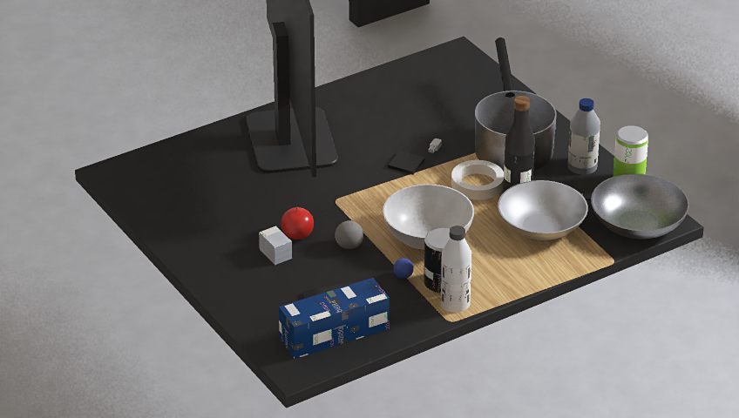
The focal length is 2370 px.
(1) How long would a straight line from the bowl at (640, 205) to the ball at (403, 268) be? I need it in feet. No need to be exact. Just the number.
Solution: 2
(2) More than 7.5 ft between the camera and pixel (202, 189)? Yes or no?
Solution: yes
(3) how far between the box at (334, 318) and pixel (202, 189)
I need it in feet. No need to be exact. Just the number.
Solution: 2
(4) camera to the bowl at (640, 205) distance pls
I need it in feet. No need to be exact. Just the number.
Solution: 16
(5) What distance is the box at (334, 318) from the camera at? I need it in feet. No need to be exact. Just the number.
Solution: 15
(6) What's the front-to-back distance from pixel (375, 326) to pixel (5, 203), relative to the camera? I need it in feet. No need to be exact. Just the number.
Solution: 6
